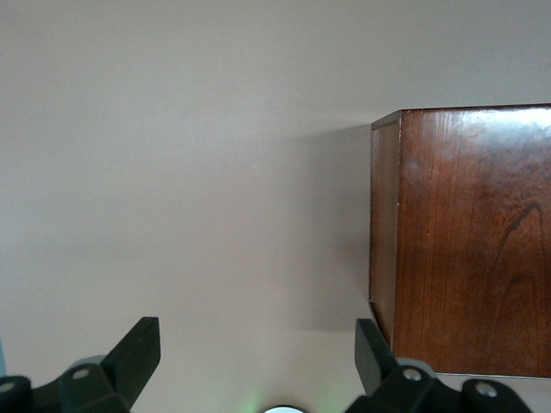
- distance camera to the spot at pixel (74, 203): 69.1 cm
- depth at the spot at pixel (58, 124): 66.5 cm
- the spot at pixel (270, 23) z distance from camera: 58.9 cm
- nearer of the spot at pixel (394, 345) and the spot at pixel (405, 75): The spot at pixel (394, 345)
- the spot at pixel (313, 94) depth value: 60.1 cm
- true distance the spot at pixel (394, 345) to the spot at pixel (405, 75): 44.2 cm
